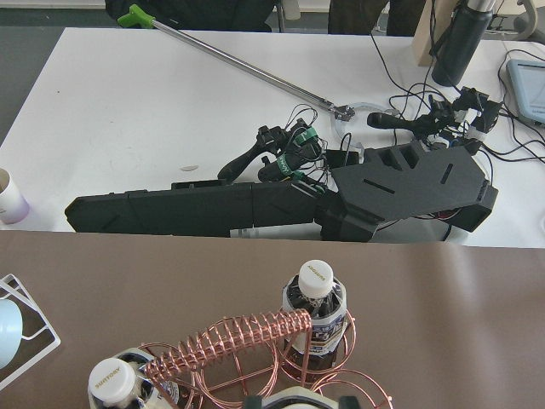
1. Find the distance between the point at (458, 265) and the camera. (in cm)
58.5 cm
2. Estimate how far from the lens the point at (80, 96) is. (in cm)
92.5 cm
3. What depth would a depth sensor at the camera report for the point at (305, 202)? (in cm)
65.0 cm
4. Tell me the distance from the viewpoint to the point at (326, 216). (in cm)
65.0 cm
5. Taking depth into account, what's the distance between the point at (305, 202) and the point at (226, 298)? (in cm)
20.4 cm
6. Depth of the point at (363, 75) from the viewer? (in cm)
98.9 cm
